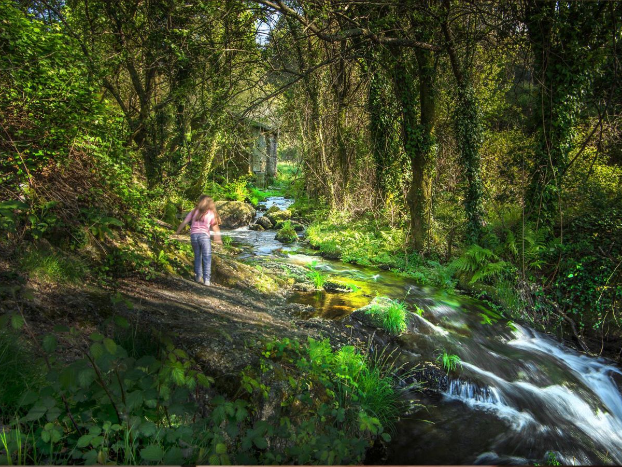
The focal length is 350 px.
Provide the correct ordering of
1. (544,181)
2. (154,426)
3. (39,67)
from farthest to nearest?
(544,181), (39,67), (154,426)

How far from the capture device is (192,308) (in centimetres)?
527

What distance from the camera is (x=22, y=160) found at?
4372mm

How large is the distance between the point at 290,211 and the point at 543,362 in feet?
43.1

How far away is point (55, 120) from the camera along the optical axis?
4.77m

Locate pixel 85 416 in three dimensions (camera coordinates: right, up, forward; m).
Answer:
(-1.30, -1.06, 2.05)

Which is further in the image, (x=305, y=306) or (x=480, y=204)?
(x=480, y=204)

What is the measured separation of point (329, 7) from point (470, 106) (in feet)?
14.7

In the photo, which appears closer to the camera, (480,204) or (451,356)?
(451,356)

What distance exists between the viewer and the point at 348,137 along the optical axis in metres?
12.9

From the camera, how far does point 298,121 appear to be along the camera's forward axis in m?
11.0

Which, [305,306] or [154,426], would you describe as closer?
[154,426]

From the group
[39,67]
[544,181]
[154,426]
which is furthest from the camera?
[544,181]

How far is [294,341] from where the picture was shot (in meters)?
4.26

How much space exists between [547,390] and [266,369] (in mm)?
4346

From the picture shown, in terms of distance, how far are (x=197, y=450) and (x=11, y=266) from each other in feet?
12.6

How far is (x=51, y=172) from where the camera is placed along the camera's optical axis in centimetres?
483

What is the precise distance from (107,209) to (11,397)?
338 centimetres

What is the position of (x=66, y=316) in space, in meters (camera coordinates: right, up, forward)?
(-2.84, -0.97, 4.12)

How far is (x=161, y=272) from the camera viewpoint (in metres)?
6.35

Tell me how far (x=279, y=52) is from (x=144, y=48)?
3164mm

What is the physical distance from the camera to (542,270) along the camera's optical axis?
7821 millimetres

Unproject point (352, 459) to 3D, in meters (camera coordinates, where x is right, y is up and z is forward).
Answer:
(0.35, -1.88, 2.88)
